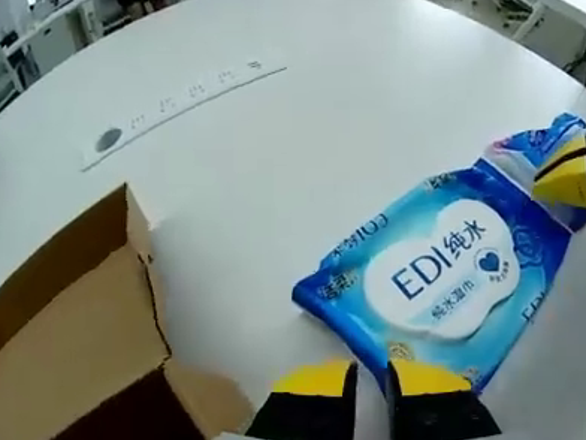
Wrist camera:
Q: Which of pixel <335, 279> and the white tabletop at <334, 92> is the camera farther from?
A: The more distant is the white tabletop at <334, 92>.
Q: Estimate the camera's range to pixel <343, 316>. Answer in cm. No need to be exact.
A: It's 16 cm away.
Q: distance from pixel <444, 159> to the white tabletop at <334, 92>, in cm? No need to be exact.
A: It comes to 15 cm.
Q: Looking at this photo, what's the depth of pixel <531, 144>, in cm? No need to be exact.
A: Close to 19 cm.
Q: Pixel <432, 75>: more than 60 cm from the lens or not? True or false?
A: False.
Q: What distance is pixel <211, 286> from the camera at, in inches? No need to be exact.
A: Somewhere near 9 in.
